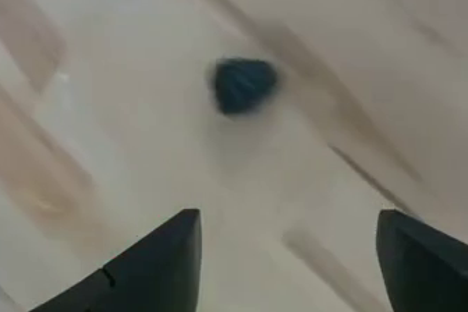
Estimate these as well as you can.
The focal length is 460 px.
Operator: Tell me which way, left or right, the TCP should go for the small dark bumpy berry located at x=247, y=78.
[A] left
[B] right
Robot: [A]
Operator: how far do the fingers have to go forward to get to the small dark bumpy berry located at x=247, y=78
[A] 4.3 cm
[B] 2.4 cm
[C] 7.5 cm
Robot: [C]
